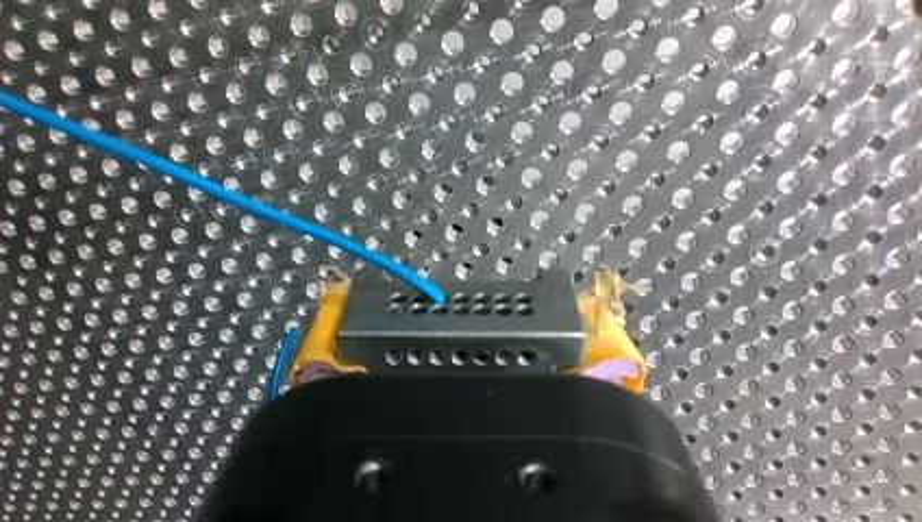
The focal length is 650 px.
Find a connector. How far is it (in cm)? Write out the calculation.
Position in the image: (453, 349)
Edges: (333, 322), (581, 322)
Size in pixels = 581 − 333 = 248 px
Real size ≈ 4.5 cm
Distance from the camera = focal length × real size ÷ size in pixels = 650 × 4.5 ÷ 248 = 11.8 cm
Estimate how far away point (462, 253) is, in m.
0.308
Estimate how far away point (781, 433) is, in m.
0.321
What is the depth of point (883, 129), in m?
0.246
